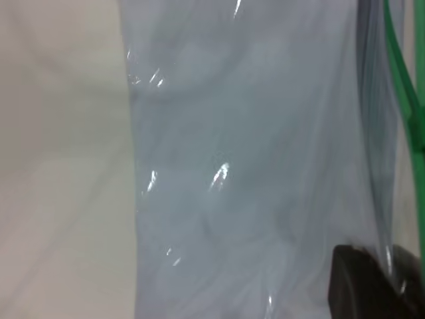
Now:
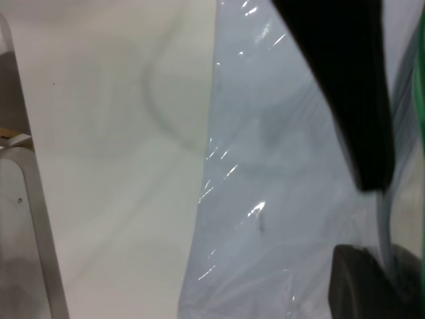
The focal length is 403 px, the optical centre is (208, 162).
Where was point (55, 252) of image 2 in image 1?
out of view
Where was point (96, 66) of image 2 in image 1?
out of view
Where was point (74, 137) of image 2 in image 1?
out of view
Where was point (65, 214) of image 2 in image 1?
out of view
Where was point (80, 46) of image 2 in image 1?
out of view
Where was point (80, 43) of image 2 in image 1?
out of view
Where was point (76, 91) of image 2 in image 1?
out of view
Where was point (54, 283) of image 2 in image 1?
out of view
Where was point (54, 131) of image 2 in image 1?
out of view
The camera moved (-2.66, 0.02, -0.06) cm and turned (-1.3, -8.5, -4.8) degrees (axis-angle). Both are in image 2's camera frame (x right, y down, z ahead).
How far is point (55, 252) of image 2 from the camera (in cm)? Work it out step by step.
Same point in image 1: out of view, so can't triangulate
Depth ~ 33.7 cm
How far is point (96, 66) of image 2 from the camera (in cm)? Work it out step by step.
Same point in image 1: out of view, so can't triangulate
Depth ~ 34.9 cm
